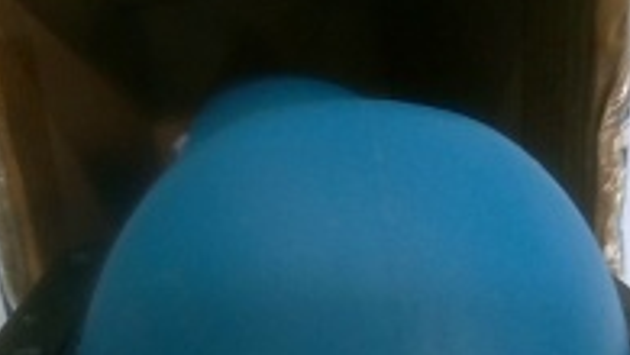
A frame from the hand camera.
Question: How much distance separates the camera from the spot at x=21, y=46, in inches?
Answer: Close to 4.8in.

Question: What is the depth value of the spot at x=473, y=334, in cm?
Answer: That's 7.0cm.

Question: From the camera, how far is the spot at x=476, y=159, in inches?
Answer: The depth is 3.2in.

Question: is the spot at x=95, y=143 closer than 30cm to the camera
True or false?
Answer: True

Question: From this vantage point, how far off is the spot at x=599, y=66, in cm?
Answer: Roughly 11.3cm.

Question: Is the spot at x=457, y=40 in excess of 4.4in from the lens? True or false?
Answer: True

